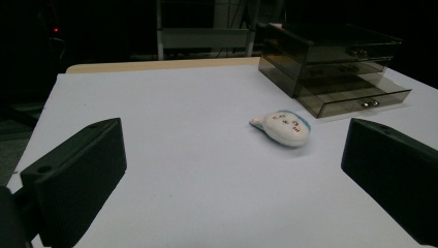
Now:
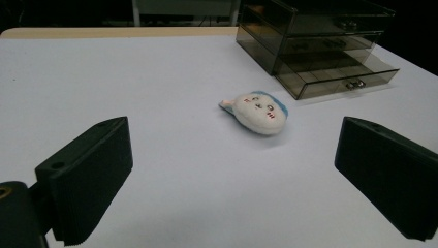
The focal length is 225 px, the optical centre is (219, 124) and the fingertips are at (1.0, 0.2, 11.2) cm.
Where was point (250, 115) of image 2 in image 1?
[278, 129]
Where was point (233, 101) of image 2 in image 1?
[263, 119]
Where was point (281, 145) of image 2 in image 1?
[306, 155]
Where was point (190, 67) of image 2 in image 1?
[222, 92]
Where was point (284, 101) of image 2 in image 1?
[306, 119]
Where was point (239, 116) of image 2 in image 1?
[268, 131]
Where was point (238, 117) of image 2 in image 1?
[267, 132]
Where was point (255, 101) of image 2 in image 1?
[282, 118]
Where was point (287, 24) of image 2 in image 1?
[305, 54]
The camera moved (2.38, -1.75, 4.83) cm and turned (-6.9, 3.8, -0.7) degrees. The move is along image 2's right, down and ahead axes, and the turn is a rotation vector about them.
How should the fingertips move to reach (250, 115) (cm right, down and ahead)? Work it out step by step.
Same point in image 1: (278, 129)
Lens distortion: small
With the camera's turn undone = (278, 129) rotated by (6.9, -3.8, 0.7) degrees = (263, 103)
Parallax in x = 263 - 250 = 13 px
Pixels from centre = 263 - 219 = 44 px
Depth = (focal length × move right - pixels from centre × move ahead) / parallax = (225 × 2.38 - 44 × 4.83) / 13 = (535.5 - 212.52) / 13 = 322.98 / 13 = 24.8 cm
Right of the camera = (x - centre x) × depth / focal length = (250 - 219) × 24.8 / 225 = 3.4 cm
Down from the camera = (y - centre y) × depth / focal length = (115 - 124) × 24.8 / 225 = -1.0 cm
From the fingertips = (right, down, depth) - fingertips = (3.4, -1.0, 24.8) - (1.0, 0.2, 11.2) = (2.4, -1.2, 13.6) cm
Would closing now pinch that exact spot? no
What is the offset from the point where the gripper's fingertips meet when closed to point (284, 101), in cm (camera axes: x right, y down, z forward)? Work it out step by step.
Same point in image 1: (306, 119)
Lens distortion: small
With the camera's turn undone = (306, 119) rotated by (6.9, -3.8, 0.7) degrees = (290, 93)
Parallax in y = 93 - 101 = -8 px, too small to triangulate
Depth ≈ 32.6 cm
Right of the camera = (x - centre x) × depth / focal length = (284 - 219) × 32.6 / 225 = 9.4 cm
Down from the camera = (y - centre y) × depth / focal length = (101 - 124) × 32.6 / 225 = -3.3 cm
From the fingertips = (right, down, depth) - fingertips = (9.4, -3.3, 32.6) - (1.0, 0.2, 11.2) = (8.4, -3.5, 21.4) cm
Would closing now pinch that exact spot? no
